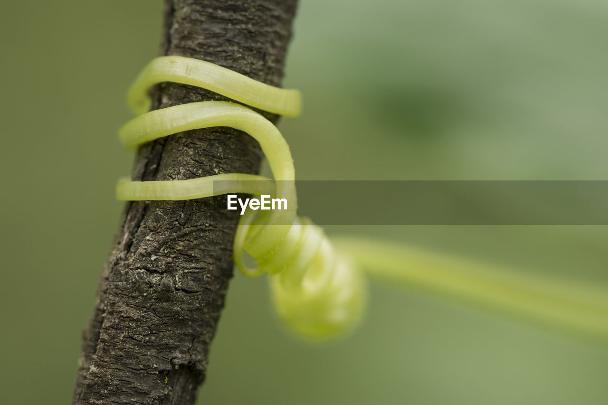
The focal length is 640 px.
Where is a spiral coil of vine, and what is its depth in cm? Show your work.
Pixel: (265, 236)
Opposite edges: (156, 58), (345, 328)
Span in pixels = √((345 − 156)² + (328 − 58)²) = 330 px
True span ≈ 2.6 cm
Distance from the camera = focal length × true span / span in pixels = 640 × 2.6 / 330 = 5.0 cm
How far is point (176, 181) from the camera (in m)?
0.047
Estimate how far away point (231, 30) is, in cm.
5.1
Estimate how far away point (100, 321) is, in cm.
5.0
